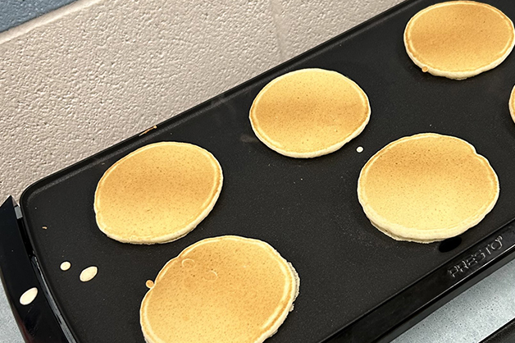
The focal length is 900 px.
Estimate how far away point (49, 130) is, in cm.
81.8
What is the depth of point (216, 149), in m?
0.78
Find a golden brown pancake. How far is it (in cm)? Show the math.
Position in the image: (426, 187)
Endpoints: (357, 194), (497, 182)
Apparent size = √((497 − 357)² + (194 − 182)²) = 141 px
Real size ≈ 11.2 cm
Depth = focal length × real size ÷ apparent size = 900 × 11.2 ÷ 141 = 71.5 cm
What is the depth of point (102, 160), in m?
0.78
